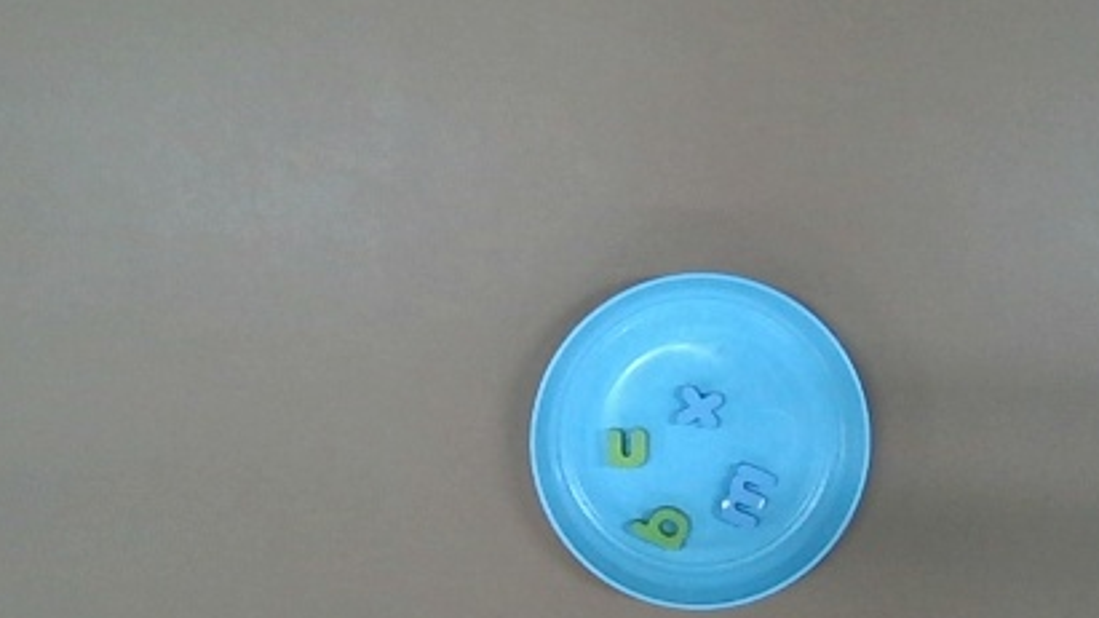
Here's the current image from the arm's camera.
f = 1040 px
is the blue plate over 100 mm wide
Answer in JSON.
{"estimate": true}
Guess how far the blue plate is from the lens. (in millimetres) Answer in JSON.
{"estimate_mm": 630}
